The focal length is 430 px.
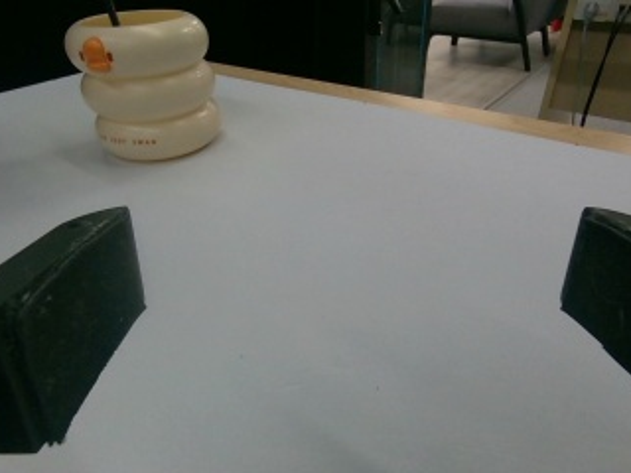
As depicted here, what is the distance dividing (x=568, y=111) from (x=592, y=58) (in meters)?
0.172

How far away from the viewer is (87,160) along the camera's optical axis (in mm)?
358

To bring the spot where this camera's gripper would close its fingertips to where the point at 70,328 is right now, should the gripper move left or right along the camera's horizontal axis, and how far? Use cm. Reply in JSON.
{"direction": "left", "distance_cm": 5.0}

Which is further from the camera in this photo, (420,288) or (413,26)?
(413,26)

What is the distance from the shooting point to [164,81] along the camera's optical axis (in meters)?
0.317

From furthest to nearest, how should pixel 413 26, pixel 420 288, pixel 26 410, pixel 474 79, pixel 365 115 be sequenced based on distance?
pixel 474 79, pixel 413 26, pixel 365 115, pixel 420 288, pixel 26 410

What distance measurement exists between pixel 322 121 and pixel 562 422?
0.321 metres

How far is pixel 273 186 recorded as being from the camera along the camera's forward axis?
308mm

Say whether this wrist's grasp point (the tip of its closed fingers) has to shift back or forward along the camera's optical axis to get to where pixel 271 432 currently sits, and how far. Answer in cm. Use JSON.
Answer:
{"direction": "forward", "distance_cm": 4.4}

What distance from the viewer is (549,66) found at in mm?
3029

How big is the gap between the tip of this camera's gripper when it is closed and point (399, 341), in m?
0.088

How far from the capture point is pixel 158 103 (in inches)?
12.56

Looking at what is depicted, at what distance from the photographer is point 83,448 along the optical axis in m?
0.156

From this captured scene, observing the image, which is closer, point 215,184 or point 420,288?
point 420,288

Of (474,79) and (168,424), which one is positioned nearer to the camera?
(168,424)

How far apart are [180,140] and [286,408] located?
0.244 meters

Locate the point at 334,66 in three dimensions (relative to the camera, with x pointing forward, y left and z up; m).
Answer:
(1.531, -0.069, 0.611)

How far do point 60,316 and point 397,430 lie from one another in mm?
125

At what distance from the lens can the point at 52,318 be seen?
0.207ft

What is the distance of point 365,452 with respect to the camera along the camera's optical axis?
147 millimetres

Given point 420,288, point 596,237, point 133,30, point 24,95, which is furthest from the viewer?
point 24,95

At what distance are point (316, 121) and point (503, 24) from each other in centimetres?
315.6

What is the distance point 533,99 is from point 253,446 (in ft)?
9.100

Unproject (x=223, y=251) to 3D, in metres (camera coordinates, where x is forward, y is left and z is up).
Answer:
(0.247, 0.052, -0.008)

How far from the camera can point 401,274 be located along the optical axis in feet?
0.730

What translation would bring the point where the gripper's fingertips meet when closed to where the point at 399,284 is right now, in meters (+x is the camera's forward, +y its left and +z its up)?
(0.104, -0.030, -0.018)

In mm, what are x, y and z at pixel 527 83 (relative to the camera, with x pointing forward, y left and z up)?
(2709, -1370, 987)
